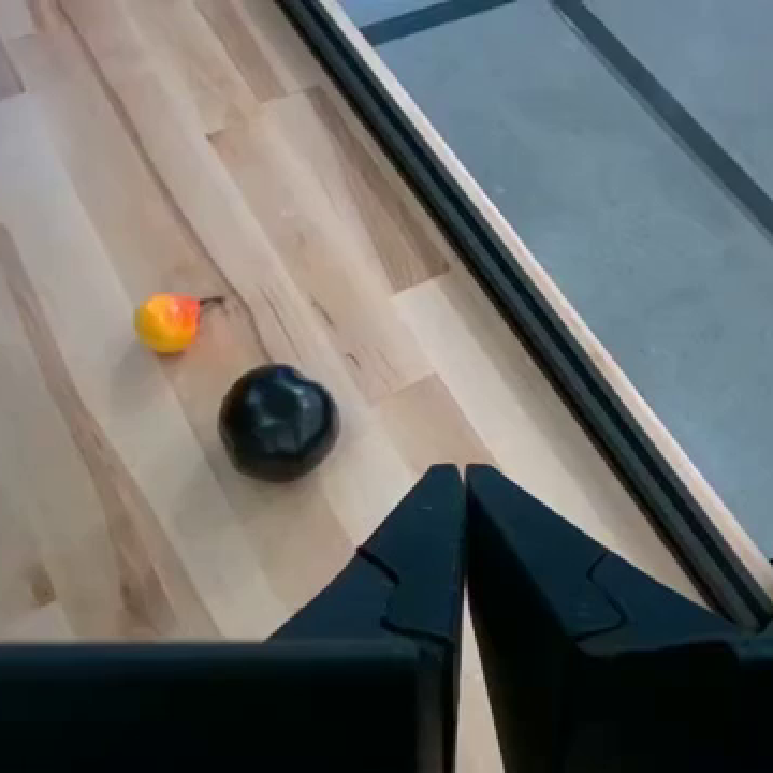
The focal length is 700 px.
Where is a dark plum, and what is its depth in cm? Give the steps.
Location: (278, 419)
Edges: (235, 382), (317, 464)
Span in the image = √((317 − 235)² + (464 − 382)²) = 116 px
Actual span ≈ 5.6 cm
Depth = focal length × actual span / span in the image = 700 × 5.6 / 116 = 33.8 cm
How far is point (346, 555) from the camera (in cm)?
34.6
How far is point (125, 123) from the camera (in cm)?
45.1
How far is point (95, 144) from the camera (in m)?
0.441
